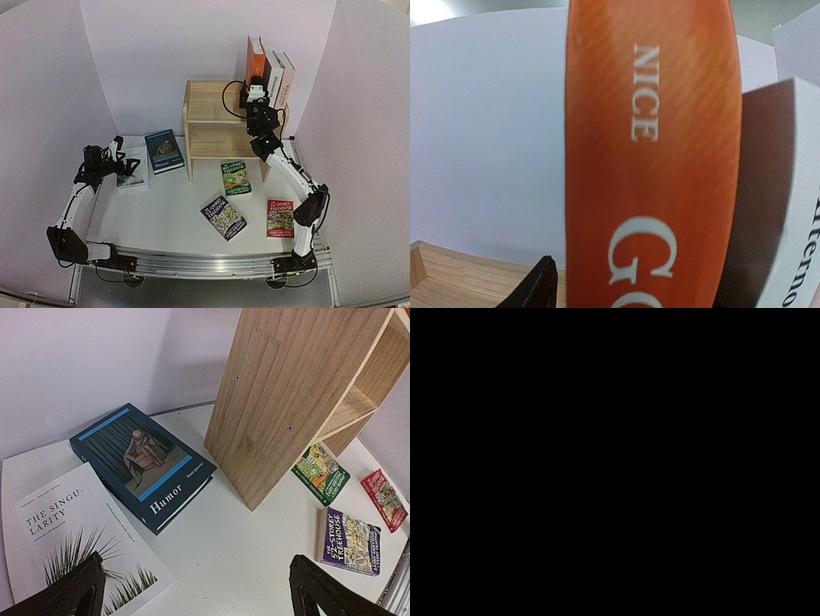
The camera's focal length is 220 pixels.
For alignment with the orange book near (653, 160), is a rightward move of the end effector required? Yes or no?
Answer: Yes.
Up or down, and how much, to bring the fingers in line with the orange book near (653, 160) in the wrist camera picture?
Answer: Up: 64 mm.
